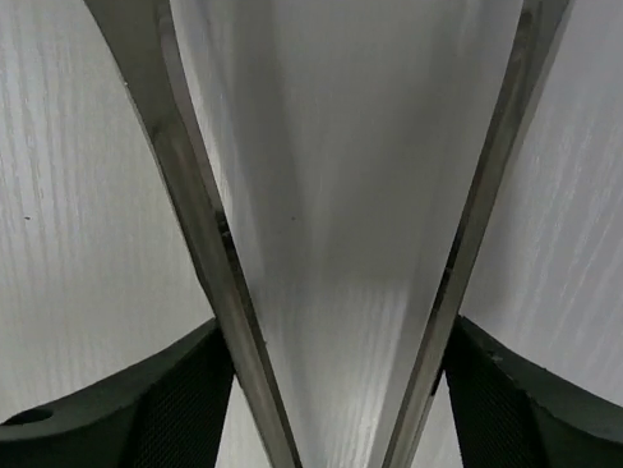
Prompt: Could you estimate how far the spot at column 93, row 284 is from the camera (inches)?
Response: Roughly 6.0 inches

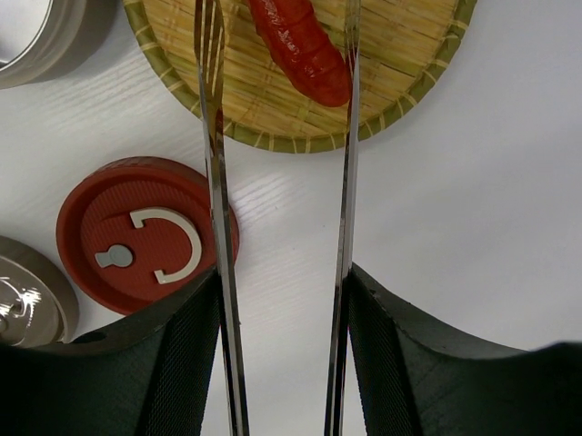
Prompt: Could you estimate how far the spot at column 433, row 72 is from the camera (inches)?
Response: Roughly 7.6 inches

